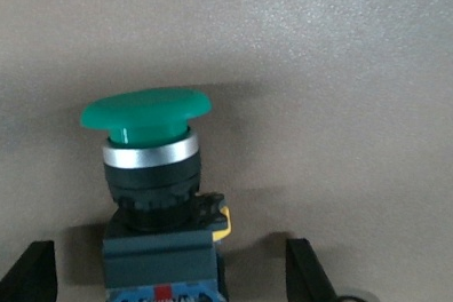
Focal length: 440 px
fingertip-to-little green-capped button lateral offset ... Left 0.5cm
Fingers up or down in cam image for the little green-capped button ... Up
